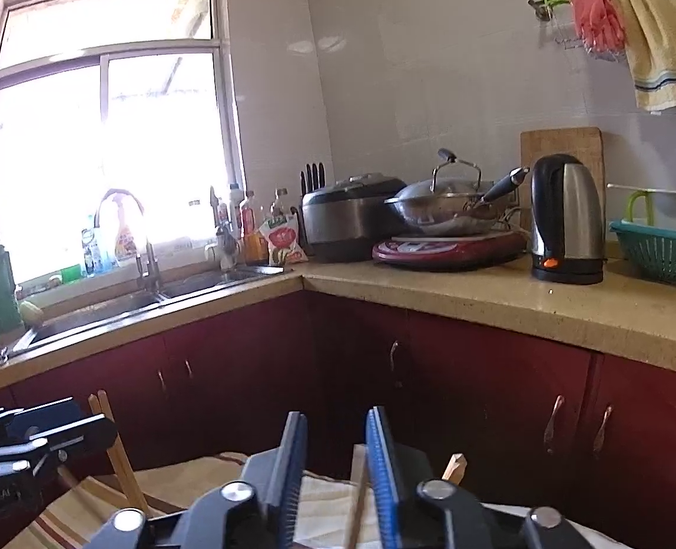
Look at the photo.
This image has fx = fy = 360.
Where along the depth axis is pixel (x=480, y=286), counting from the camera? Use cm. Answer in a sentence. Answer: In camera coordinates, pixel (x=480, y=286) has a depth of 59.8 centimetres.
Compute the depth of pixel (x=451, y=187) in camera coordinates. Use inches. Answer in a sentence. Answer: Along the camera's viewing axis, pixel (x=451, y=187) is 30.3 inches out.
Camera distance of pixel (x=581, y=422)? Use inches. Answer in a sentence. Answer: In this image, the depth of pixel (x=581, y=422) is roughly 15.6 inches.
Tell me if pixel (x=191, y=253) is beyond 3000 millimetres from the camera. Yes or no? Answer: no
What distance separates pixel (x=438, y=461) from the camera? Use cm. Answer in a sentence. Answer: From where the picture was taken, pixel (x=438, y=461) is about 64.7 centimetres away.
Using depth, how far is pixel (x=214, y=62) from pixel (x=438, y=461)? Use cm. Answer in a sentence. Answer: The 3D distance between pixel (x=214, y=62) and pixel (x=438, y=461) comes to 177.7 centimetres.
